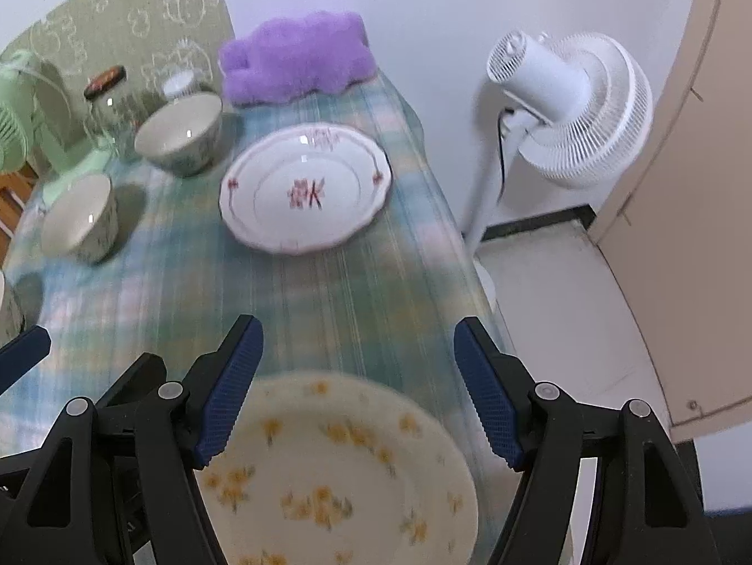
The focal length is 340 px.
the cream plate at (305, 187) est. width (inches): 6.8
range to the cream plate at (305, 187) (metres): 0.366
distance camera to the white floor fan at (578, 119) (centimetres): 43.5
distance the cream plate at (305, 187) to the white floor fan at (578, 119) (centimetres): 42.6
